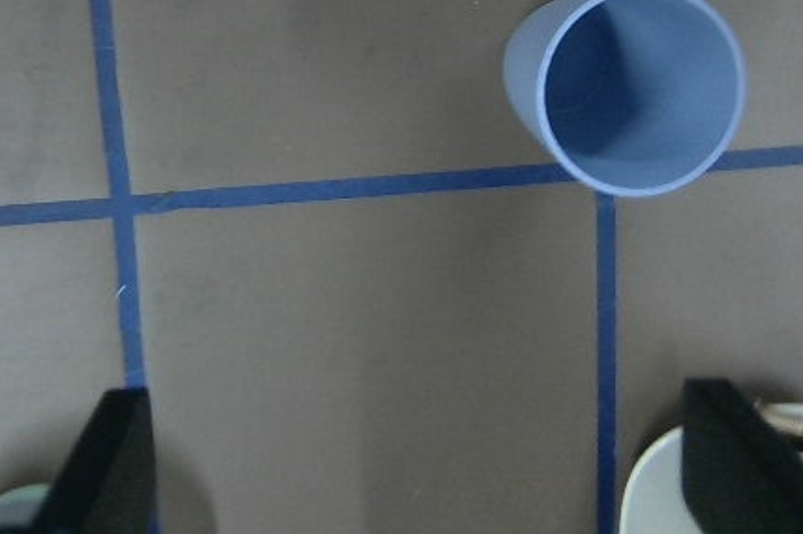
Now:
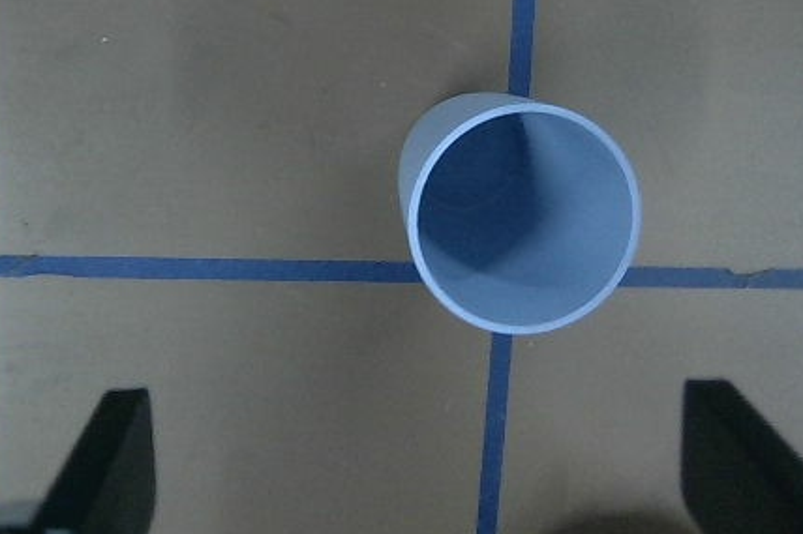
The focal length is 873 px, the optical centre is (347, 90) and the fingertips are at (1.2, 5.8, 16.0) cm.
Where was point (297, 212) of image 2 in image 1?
[409, 129]
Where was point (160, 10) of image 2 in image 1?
out of view
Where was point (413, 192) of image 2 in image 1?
[536, 80]
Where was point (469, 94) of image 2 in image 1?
out of view
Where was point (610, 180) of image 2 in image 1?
[712, 50]
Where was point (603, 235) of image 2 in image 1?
[708, 103]
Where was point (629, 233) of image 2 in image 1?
[735, 96]
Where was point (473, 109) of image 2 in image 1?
out of view
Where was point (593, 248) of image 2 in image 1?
[700, 117]
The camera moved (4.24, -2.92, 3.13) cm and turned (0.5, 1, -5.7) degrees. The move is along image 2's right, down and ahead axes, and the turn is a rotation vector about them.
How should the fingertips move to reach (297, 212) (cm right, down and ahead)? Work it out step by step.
Same point in image 1: (409, 129)
Lens distortion: small
With the camera's turn undone = (409, 129) rotated by (-0.5, -1, 5.7) degrees = (389, 142)
Parallax in x = 389 − 297 = 92 px
Pixels from centre = 389 − 347 = 42 px
Depth = (focal length × move right − pixels from centre × move ahead) / parallax = (873 × 4.24 − 42 × 3.13) / 92 = (3701.52 − 131.46) / 92 = 3570.06 / 92 = 38.8 cm
Right of the camera = (x − centre x) × depth / focal length = (297 − 347) × 38.8 / 873 = -2.2 cm
Down from the camera = (y − centre y) × depth / focal length = (212 − 90) × 38.8 / 873 = 5.4 cm
Offset = (right, down, depth) − fingertips = (-2.2, 5.4, 38.8) − (1.2, 5.8, 16.0) = (-3.4, -0.4, 22.8) cm
Between the fingers? no
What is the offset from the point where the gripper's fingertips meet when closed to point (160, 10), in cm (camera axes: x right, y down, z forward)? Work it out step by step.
Same point in image 1: out of view, so can't triangulate
Depth by eye ≈ 37.4 cm
Right of the camera = (x − centre x) × depth / focal length = (160 − 347) × 37.4 / 873 = -8.0 cm
Down from the camera = (y − centre y) × depth / focal length = (10 − 90) × 37.4 / 873 = -3.4 cm
Offset = (right, down, depth) − fingertips = (-8.0, -3.4, 37.4) − (1.2, 5.8, 16.0) = (-9.2, -9.2, 21.4) cm
Between the fingers? no
